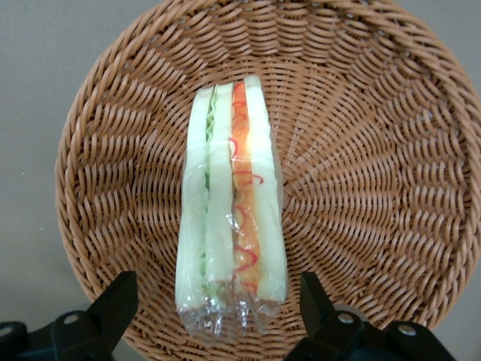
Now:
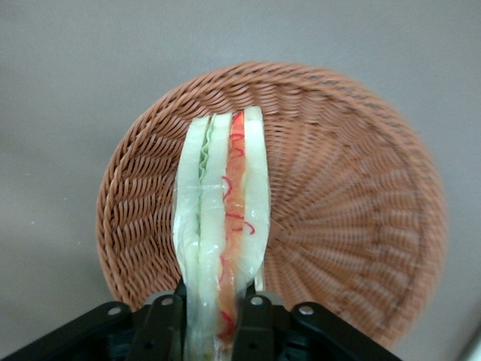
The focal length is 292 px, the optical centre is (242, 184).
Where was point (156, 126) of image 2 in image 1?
[129, 63]
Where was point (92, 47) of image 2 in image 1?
out of view
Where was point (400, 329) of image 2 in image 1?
[441, 308]
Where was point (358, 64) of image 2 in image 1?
out of view
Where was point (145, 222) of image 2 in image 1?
[121, 195]
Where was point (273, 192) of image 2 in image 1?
[278, 148]
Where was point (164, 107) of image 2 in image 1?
[137, 34]
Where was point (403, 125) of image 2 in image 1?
[437, 44]
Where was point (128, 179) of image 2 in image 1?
[95, 134]
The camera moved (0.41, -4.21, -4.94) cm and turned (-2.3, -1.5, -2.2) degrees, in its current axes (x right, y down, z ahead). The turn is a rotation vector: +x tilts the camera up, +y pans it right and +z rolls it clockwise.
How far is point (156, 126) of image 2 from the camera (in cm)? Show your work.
Same point in image 1: (129, 63)
Lens distortion: small
With the camera's turn undone = (129, 63) rotated by (2.3, 1.5, 2.2) degrees = (141, 46)
Shift in y = 46 − 126 = -80 px
Pixels from centre = 46 − 184 = -138 px
Depth = (focal length × move down − pixels from centre × move ahead) / shift = (292 × (-4.21) − (-138) × (-4.94)) / (-80) = (-1229.32 − 681.72) / (-80) = -1911.04 / (-80) = 23.9 cm
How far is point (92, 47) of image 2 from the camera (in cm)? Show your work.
Same point in image 1: out of view, so can't triangulate
Depth by eye ≈ 27.4 cm
